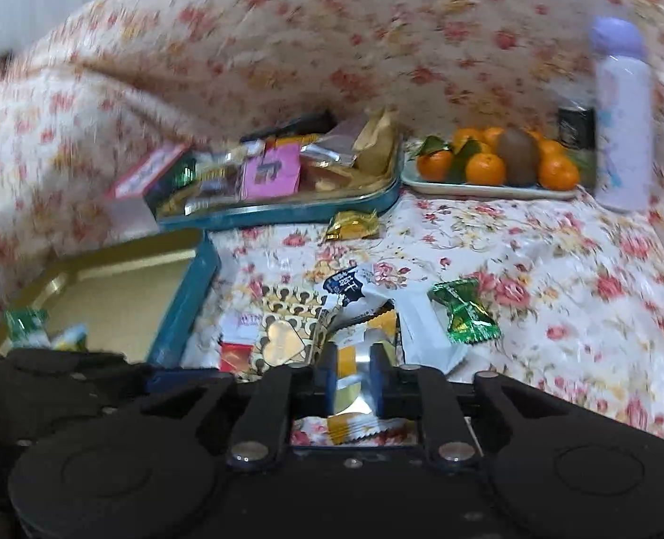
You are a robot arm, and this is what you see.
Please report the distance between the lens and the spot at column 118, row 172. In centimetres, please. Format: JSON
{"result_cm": 47.8}
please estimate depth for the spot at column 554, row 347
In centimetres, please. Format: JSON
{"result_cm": 18.2}
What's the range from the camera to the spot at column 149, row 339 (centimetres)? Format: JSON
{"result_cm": 27.1}
